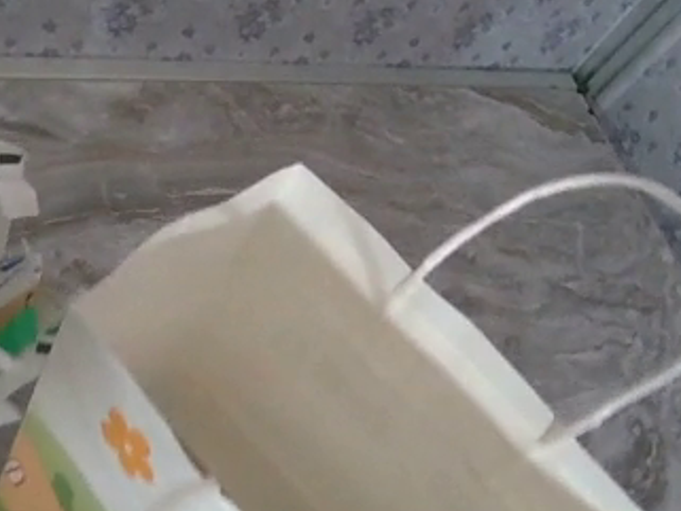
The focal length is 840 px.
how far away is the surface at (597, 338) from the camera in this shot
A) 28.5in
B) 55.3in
A
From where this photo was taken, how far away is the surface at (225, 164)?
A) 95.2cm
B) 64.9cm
B
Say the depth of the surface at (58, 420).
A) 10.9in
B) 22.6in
A
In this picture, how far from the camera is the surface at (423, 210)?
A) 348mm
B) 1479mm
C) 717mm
C
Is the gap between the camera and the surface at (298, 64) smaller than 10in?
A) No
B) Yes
A
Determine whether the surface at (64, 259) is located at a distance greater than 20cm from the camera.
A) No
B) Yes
B
